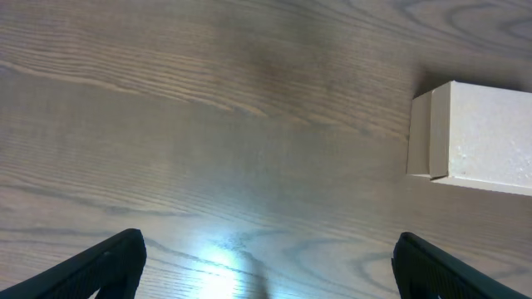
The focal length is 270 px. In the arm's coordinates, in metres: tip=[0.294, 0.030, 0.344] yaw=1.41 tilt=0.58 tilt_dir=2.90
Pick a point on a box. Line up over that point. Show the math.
Box: pixel (470, 142)
Going straight down, the gripper lands at: (255, 196)
Error right in the picture ≈ 0.289 m
Error up in the picture ≈ 0.080 m
Picture right, in the arm's axes = (cos(yaw), sin(yaw)) = (cos(1.41), sin(1.41)) = (0.160, 0.987)
Picture up, in the arm's axes = (-sin(yaw), cos(yaw)) = (-0.987, 0.160)
Move = error right · picture right + error up · picture up = 0.289 · (0.160, 0.987) + 0.080 · (-0.987, 0.160) = (-0.033, 0.298) m
Target = tip + move = (0.294, 0.030) + (-0.033, 0.298) = (0.261, 0.328) m
Length of the move = √((-0.033)² + 0.298²) = 0.300 m
Already lined up (within 0.02 m)? 0.300 ≥ 0.02, so no
